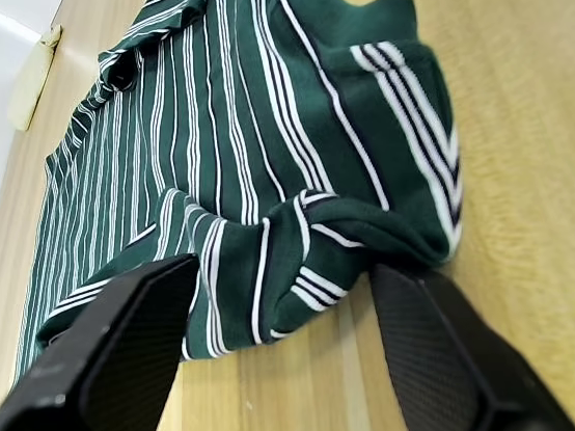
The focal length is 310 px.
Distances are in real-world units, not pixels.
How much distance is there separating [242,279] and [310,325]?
32 mm

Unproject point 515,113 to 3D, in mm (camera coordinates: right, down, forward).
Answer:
(65, -29, 92)

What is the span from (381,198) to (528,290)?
4.4 cm

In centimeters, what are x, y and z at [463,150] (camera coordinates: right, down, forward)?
(5.4, -2.0, 9.8)

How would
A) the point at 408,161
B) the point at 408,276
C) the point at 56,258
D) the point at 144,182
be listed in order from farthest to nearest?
1. the point at 56,258
2. the point at 144,182
3. the point at 408,161
4. the point at 408,276

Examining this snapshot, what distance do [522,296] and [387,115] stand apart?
0.063 meters

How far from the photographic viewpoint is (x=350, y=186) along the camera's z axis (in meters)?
0.105

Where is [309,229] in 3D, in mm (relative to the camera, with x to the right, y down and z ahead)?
(7, 4, 92)

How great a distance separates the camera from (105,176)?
0.287 metres

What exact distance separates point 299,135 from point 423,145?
1.79 inches

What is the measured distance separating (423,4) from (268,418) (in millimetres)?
165

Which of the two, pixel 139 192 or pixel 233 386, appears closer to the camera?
pixel 233 386

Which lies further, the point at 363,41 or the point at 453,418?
the point at 363,41

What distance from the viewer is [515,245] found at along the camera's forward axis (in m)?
0.085

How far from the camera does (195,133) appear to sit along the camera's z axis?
193 millimetres

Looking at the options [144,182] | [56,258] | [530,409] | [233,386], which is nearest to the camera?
[530,409]

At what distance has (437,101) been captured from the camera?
97mm

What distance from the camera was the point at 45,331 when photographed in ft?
0.584

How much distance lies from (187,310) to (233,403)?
0.070 metres

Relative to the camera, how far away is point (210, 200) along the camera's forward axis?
0.164 m

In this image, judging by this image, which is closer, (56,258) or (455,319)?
(455,319)

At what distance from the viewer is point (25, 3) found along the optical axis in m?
0.749

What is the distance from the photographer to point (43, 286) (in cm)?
33.9
